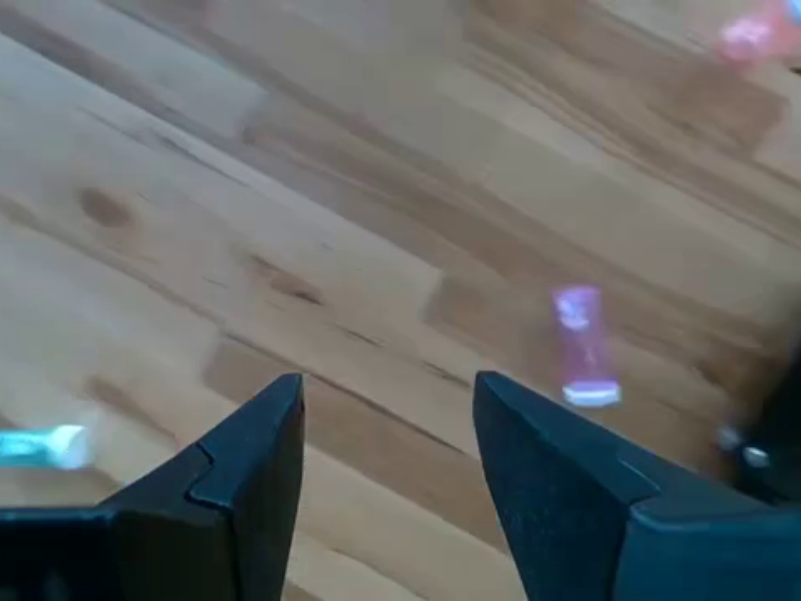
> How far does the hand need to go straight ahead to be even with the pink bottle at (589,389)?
18.0 centimeters
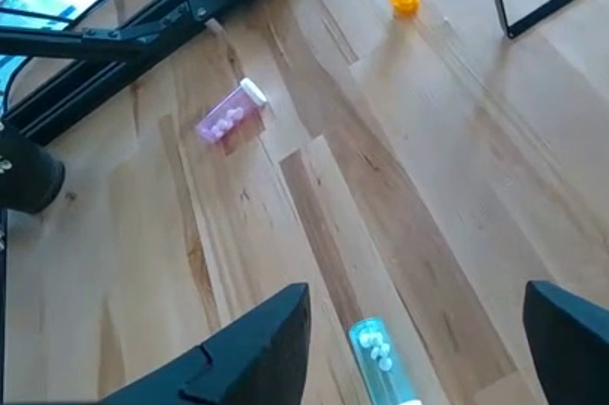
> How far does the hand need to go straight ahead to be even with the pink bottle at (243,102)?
34.3 centimeters
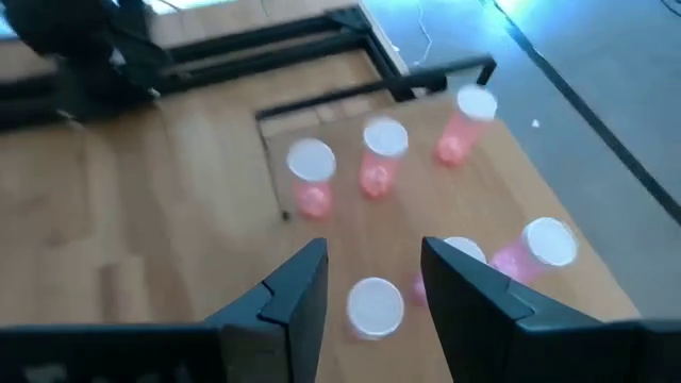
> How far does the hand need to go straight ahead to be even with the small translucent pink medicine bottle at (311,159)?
9.2 centimeters
